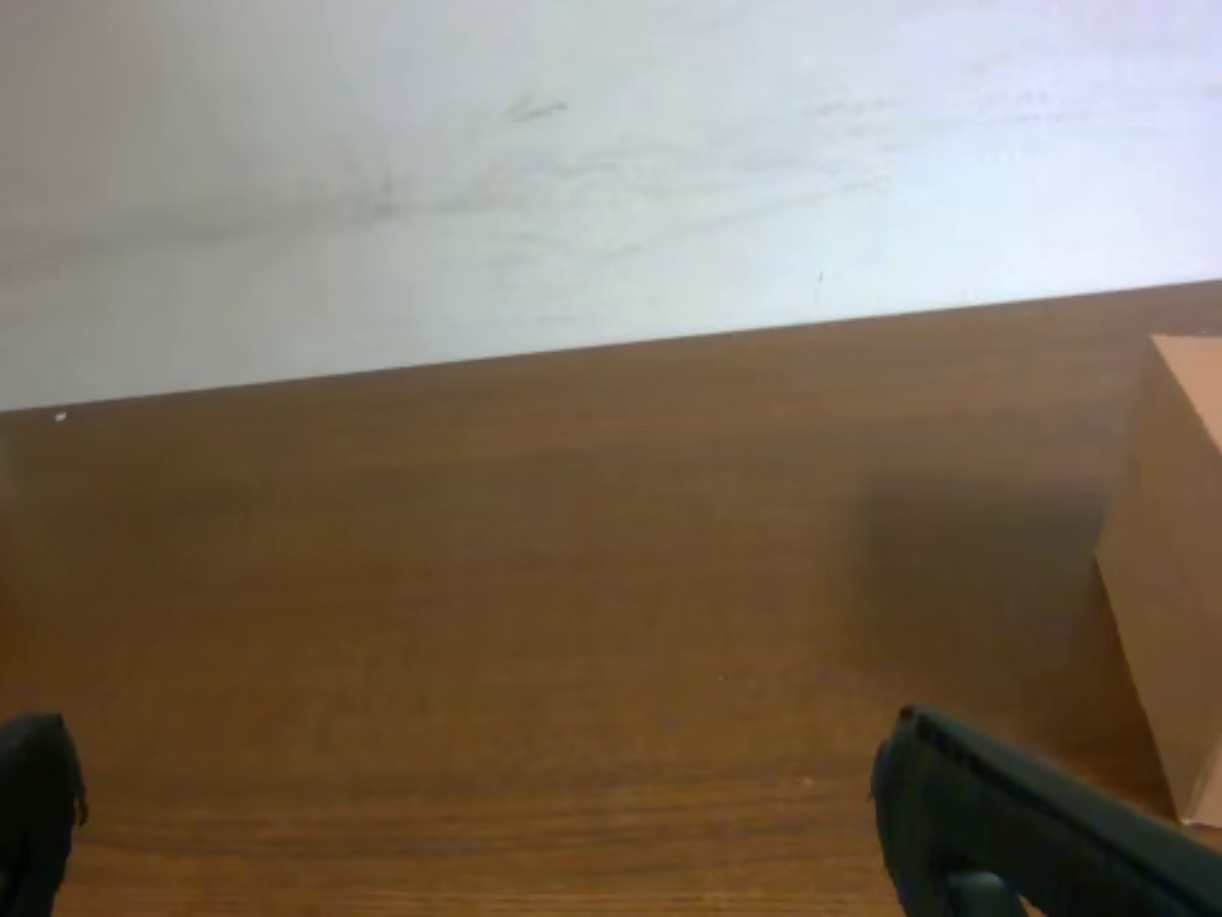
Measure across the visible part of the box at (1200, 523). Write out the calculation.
Real span ≈ 15.7 cm
Opposite edges: (1200, 340), (1200, 821)
Span in pixels = 821 - 340 = 481 px
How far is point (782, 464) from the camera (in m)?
0.447
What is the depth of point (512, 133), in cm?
55.6
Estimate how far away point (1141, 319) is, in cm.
52.9
